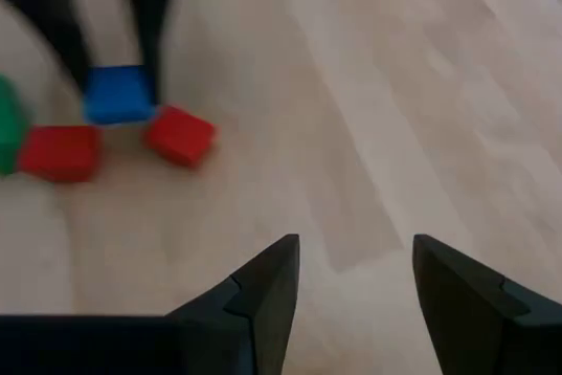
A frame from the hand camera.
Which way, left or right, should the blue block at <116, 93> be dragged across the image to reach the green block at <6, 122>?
left
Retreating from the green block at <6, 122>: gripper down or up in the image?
down
